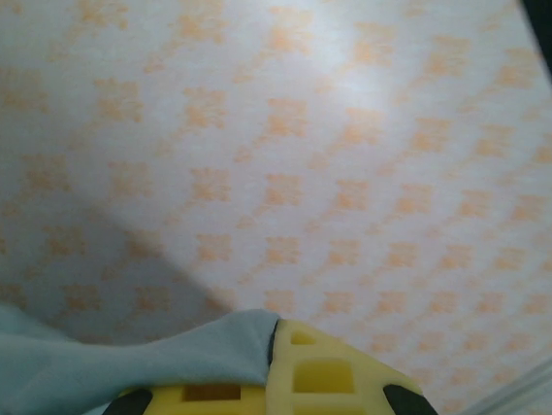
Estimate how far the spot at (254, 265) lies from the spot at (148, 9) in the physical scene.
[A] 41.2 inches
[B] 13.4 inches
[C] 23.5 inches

B

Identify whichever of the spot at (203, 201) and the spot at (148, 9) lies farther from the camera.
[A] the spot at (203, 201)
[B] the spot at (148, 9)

A

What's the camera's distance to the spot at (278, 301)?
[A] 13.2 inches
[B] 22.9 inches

B

